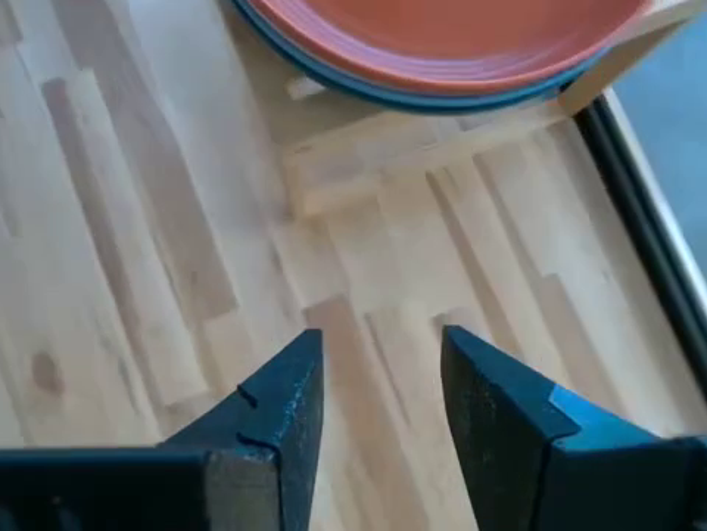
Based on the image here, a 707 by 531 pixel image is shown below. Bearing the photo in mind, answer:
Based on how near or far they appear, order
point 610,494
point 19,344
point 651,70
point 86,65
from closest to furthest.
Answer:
point 610,494 < point 19,344 < point 86,65 < point 651,70

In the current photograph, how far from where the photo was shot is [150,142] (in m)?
0.38

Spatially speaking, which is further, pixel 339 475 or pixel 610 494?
pixel 339 475

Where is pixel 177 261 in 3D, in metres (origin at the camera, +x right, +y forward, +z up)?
(-0.138, 0.371, 0.003)

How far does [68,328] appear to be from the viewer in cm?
35.7

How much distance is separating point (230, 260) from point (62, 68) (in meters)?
0.21

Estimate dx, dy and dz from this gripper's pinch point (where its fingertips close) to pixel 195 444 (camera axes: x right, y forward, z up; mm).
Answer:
(-26, -53, -2)

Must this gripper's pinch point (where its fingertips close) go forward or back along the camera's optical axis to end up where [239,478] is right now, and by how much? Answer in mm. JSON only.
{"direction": "back", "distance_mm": 68}

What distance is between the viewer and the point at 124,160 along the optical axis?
377mm

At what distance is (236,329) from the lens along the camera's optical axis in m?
0.37

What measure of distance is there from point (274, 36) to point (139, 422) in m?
0.30

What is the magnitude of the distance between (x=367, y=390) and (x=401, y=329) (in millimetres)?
54

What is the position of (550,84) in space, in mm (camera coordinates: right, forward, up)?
(76, 186, 70)

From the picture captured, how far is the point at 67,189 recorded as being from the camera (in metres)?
0.37

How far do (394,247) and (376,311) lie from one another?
54mm

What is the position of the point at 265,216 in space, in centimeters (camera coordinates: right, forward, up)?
(-7.0, 38.1, 3.9)

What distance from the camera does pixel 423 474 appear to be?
0.37 meters

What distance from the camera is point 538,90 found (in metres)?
0.19

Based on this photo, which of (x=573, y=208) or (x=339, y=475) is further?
(x=573, y=208)

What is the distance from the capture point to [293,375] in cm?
7.8

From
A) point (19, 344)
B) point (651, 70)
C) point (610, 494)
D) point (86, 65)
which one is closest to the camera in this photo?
point (610, 494)

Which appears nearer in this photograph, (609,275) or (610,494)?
(610,494)

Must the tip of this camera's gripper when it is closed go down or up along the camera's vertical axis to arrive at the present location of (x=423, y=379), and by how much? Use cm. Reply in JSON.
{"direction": "down", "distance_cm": 7.1}

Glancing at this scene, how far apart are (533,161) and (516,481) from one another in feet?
1.24

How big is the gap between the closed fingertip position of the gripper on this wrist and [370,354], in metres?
0.27

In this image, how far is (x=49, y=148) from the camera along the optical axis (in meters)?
0.37

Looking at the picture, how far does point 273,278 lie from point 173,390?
11.4 cm
